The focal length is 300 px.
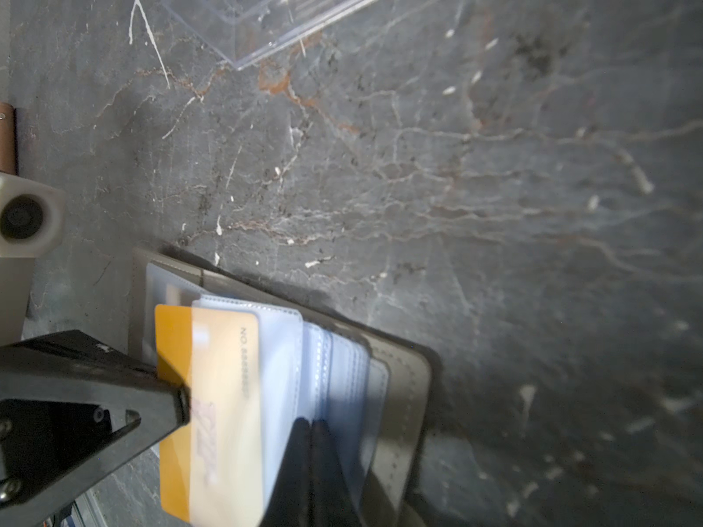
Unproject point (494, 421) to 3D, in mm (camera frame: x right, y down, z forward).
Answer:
(34, 36, 78)

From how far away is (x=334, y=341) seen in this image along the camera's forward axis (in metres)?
0.095

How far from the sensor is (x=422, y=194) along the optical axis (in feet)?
0.275

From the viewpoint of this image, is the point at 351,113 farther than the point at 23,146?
No

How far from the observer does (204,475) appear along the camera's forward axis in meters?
0.118

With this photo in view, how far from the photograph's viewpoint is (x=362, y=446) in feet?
0.303

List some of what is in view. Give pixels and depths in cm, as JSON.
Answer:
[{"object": "holder", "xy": [404, 388], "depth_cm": 8.7}, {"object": "card", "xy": [172, 346], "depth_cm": 12.5}]

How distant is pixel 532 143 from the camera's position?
0.237 ft

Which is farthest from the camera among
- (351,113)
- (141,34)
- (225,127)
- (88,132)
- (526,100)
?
(88,132)

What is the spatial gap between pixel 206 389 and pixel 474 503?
98 mm

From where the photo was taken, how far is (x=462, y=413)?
0.081 m

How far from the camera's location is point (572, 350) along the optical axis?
7.0cm

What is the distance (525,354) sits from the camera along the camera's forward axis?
0.244ft

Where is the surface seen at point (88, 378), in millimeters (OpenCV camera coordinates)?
(-108, 44, 108)

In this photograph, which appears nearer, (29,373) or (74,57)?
(29,373)

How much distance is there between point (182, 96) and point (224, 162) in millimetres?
47

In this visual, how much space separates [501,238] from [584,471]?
0.049 metres

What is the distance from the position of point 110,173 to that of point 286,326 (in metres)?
0.174
